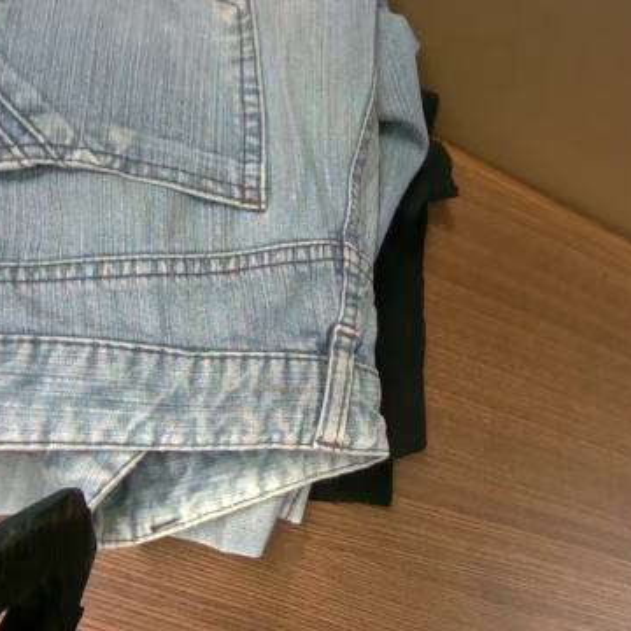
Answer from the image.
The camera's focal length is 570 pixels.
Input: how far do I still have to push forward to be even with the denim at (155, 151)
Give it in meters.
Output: 0.168 meters.
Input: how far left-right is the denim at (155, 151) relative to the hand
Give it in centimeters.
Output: 8.9 centimeters left.
